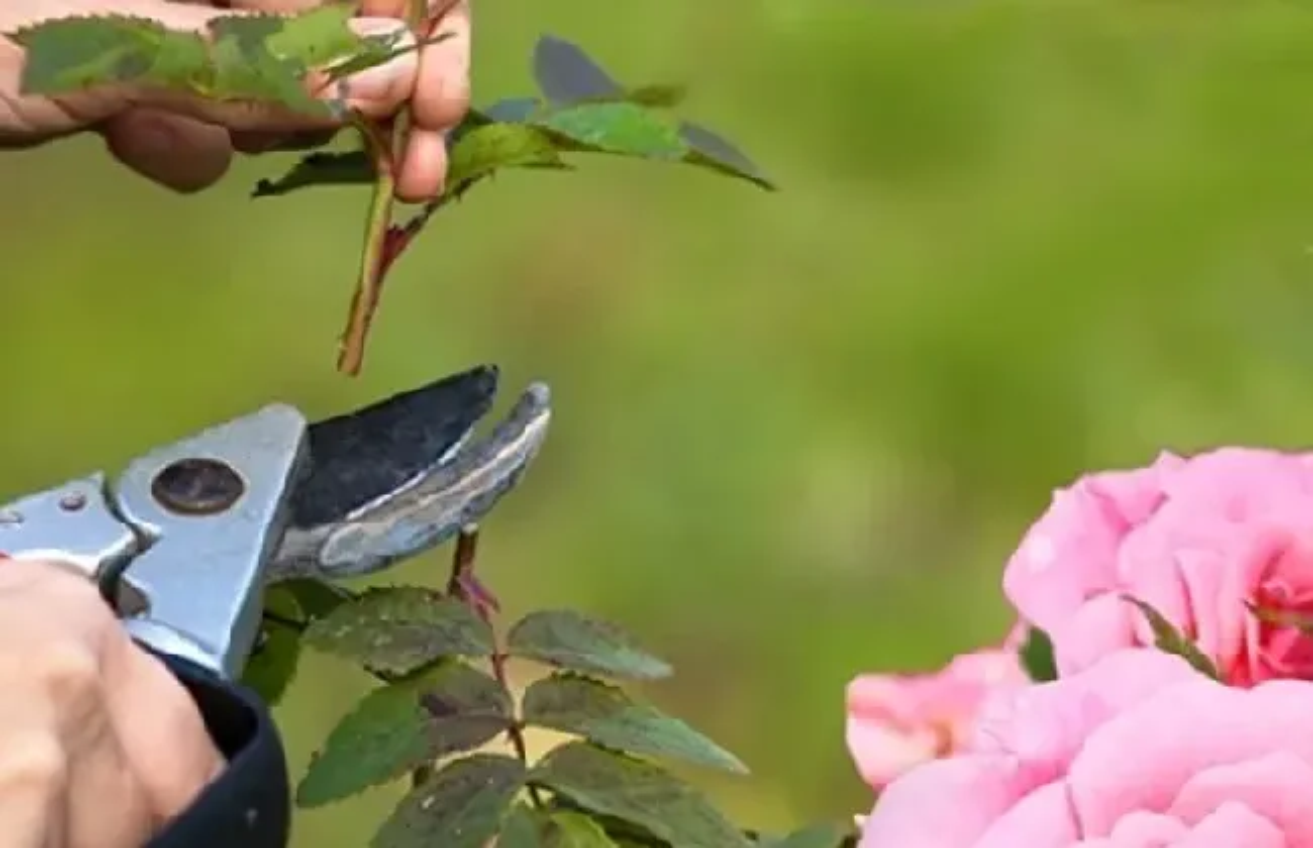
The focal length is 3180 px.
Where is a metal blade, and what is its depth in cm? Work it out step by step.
Position in the image: (407, 481)
Endpoints: (265, 572), (550, 396)
Span in the image = sqrt((550 - 265)^2 + (572 - 396)^2) = 335 px
Actual span ≈ 5.0 cm
Depth = focal length * actual span / span in the image = 3180 * 5.0 / 335 = 47.5 cm
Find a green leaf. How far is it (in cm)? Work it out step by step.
Position in the image: (619, 721)
Endpoints: (526, 691), (746, 766)
Span in the image = sqrt((746 - 526)^2 + (766 - 691)^2) = 232 px
Actual span ≈ 3.3 cm
Depth = focal length * actual span / span in the image = 3180 * 3.3 / 232 = 45.2 cm
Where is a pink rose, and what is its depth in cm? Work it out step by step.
Position in the image: (924, 711)
Endpoints: (849, 752), (1019, 661)
Span in the image = sqrt((1019 - 849)^2 + (752 - 661)^2) = 193 px
Actual span ≈ 2.9 cm
Depth = focal length * actual span / span in the image = 3180 * 2.9 / 193 = 47.8 cm
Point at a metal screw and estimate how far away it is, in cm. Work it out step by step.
Position in the image: (198, 487)
Endpoints: (150, 489), (245, 485)
Span in the image = sqrt((245 - 150)^2 + (489 - 485)^2) = 95 px
Actual span ≈ 1.4 cm
Depth = focal length * actual span / span in the image = 3180 * 1.4 / 95 = 46.9 cm
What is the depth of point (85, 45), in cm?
44.5
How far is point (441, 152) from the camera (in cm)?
48.6
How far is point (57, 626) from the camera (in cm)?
37.9
